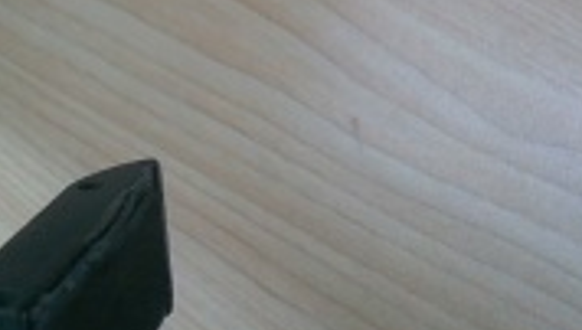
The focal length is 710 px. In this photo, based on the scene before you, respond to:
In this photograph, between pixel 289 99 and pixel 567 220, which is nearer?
pixel 567 220

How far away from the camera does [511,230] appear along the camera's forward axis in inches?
6.75

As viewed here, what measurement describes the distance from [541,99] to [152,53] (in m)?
0.107

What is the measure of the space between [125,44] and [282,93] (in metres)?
0.048

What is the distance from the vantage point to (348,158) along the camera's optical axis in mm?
184

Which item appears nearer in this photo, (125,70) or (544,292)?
(544,292)

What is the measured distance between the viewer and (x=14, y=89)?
0.205 metres

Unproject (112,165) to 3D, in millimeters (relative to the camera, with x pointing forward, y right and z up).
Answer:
(193, -46, 0)

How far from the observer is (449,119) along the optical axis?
184 mm

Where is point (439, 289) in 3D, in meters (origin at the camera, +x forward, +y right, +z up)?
(0.170, 0.036, -0.030)

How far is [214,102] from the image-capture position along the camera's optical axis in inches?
7.68

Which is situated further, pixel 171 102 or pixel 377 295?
pixel 171 102

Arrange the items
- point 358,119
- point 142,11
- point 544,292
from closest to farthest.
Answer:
point 544,292 → point 358,119 → point 142,11

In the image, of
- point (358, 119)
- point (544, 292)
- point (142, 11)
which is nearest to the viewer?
point (544, 292)

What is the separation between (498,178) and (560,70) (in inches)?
1.41

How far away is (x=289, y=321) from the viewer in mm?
173

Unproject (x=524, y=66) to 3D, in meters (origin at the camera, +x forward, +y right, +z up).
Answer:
(0.186, 0.063, 0.026)

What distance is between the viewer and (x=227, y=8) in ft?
0.671

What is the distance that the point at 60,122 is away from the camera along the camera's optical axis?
199mm

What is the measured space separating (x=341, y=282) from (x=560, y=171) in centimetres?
6.2

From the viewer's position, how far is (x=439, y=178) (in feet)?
0.586

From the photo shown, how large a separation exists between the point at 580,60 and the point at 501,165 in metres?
0.038

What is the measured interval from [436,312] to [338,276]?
25 mm
